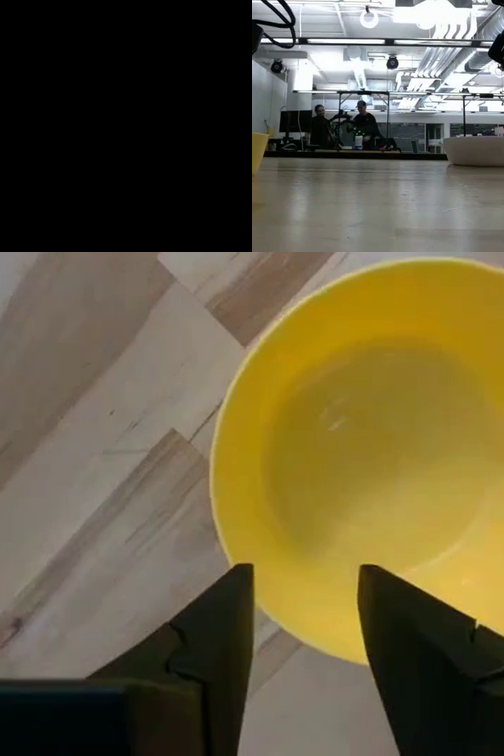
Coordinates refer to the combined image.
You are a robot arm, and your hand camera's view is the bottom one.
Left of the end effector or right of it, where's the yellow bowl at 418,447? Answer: right
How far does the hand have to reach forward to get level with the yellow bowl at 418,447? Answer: 3.1in
